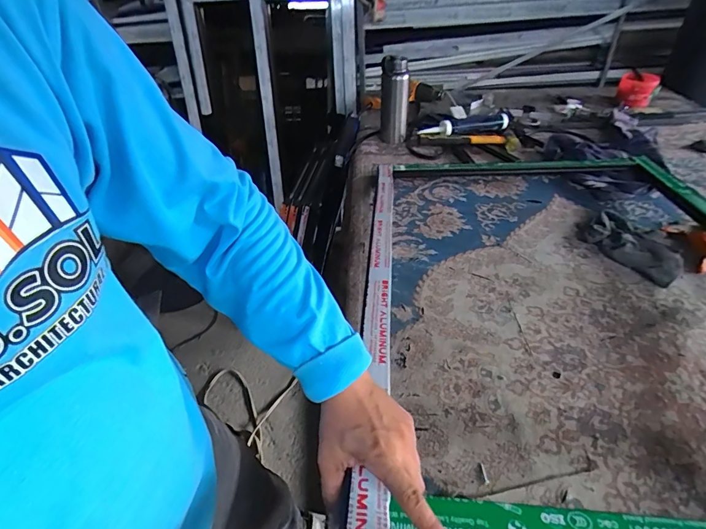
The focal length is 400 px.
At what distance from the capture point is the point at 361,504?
1.109ft

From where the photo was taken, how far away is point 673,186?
990 millimetres

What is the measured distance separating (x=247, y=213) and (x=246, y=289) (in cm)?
7.4

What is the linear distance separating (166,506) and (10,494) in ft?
0.421

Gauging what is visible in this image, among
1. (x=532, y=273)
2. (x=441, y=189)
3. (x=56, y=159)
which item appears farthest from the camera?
(x=441, y=189)

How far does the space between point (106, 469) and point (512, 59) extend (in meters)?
2.489

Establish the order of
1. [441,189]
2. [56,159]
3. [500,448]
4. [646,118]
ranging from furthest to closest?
[646,118] > [441,189] > [500,448] > [56,159]

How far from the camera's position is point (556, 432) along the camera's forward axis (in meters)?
0.546

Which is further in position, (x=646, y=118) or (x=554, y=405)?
(x=646, y=118)

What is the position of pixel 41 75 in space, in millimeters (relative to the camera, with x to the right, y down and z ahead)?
(-153, -93, 196)

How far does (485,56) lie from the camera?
208.2 cm

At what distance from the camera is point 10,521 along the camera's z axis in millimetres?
205

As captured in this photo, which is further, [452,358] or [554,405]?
[452,358]

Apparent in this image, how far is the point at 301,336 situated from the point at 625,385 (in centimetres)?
51.7

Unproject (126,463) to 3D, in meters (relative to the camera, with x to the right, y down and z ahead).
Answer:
(-0.152, 0.133, 0.267)

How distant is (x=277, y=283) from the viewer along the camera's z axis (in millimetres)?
386

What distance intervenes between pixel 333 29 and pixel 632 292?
1594mm

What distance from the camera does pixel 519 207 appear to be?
1003 millimetres

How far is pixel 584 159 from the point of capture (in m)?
1.099

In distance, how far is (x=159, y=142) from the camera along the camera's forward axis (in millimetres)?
290

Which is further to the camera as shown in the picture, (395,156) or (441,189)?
(395,156)

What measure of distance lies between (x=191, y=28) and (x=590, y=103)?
188.0cm

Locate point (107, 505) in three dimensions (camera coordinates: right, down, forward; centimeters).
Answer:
(-15.4, 15.1, 24.9)
